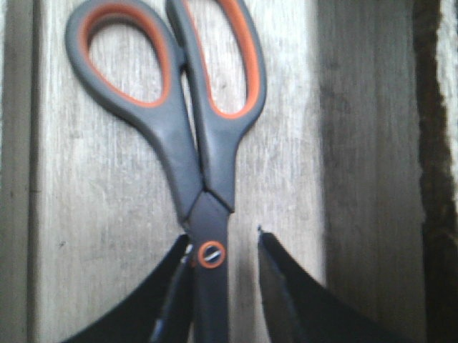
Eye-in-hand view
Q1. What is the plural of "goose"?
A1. The plural of "goose" is "geese".

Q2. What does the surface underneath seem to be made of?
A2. It seems to be made of worn wood.

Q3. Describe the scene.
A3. A pair of dark grey scissors with orange-lined handles lies on a pale, worn surface with raised sides. Two dark gripper fingers reach in from the bottom edge, close to the pivot.

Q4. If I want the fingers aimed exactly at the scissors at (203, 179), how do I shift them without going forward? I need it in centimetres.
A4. 1.2 cm left / 1.5 cm up

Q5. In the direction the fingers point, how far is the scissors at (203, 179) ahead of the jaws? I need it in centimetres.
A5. Approximately 3.3 cm

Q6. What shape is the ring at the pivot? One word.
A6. Round.

